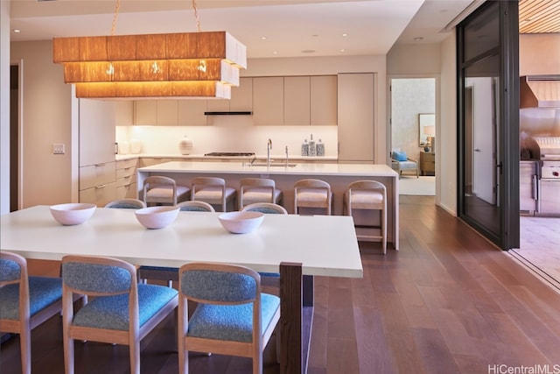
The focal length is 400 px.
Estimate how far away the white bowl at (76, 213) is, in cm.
220.8
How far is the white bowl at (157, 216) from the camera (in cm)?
210.5
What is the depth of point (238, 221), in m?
2.010
